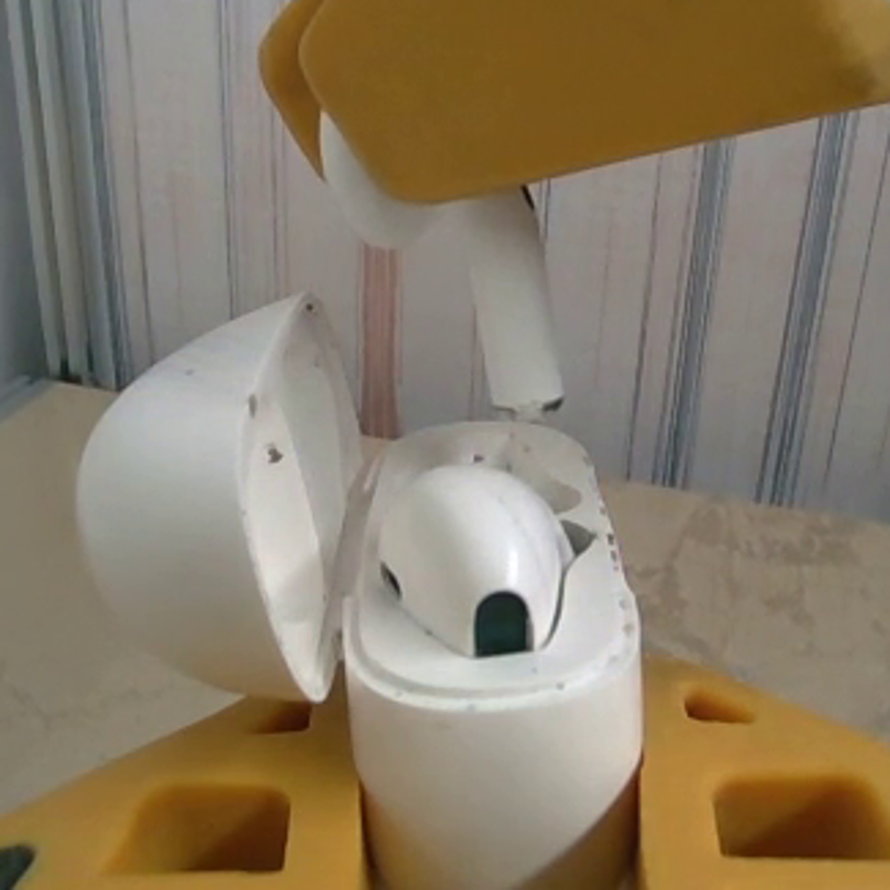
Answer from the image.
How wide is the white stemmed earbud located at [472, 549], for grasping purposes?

Approximately 0.5 in

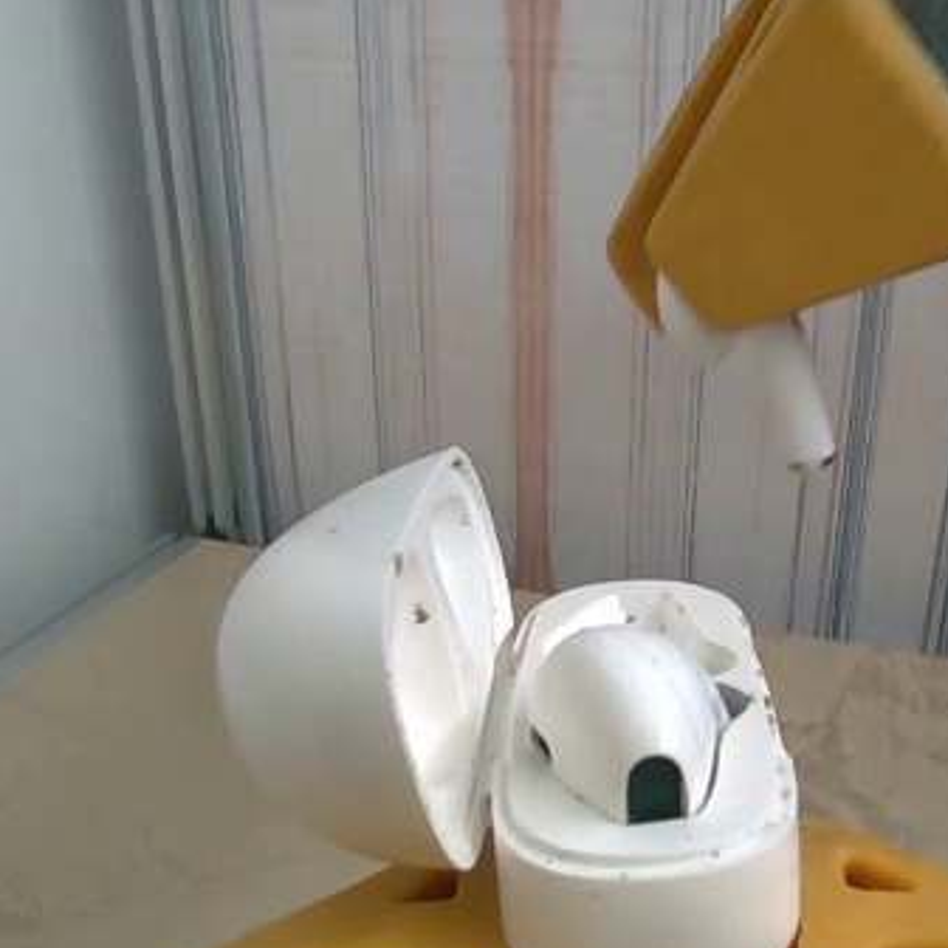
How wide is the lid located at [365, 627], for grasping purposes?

Approximately 0.8 in

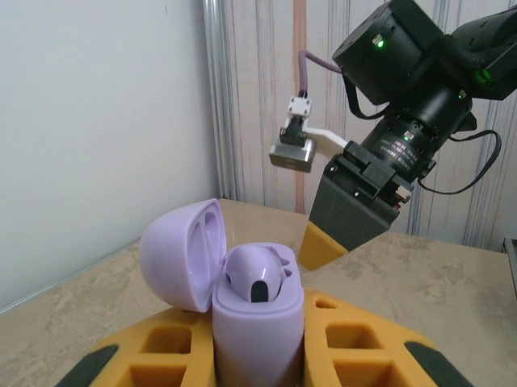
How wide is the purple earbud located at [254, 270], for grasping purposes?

Approximately 0.5 in

